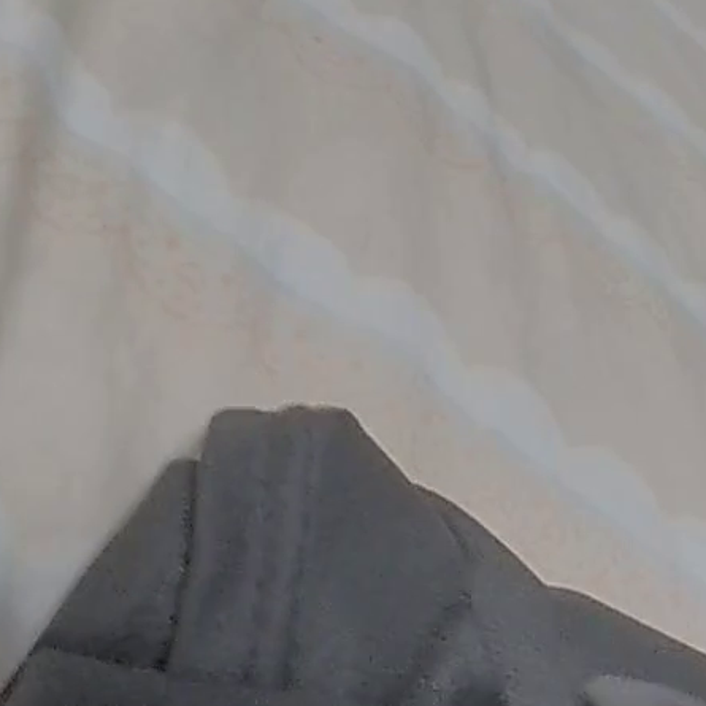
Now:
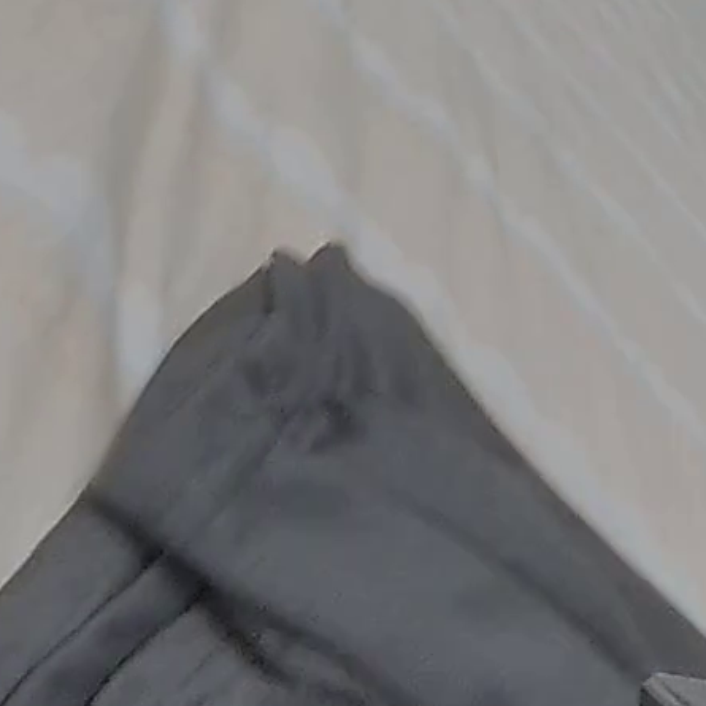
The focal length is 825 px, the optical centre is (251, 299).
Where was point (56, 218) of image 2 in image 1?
out of view
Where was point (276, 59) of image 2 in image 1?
[152, 23]
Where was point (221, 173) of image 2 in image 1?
[64, 220]
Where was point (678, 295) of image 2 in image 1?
out of view
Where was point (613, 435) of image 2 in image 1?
[676, 432]
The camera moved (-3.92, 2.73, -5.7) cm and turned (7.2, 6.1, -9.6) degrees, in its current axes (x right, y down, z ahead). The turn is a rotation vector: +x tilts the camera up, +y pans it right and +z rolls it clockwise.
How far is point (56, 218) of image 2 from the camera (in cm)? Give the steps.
Same point in image 1: out of view, so can't triangulate
Depth ≈ 15.8 cm
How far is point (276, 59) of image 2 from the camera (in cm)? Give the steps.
Same point in image 1: (152, 23)
Lens distortion: too large to triangulate
Depth ≈ 23.6 cm
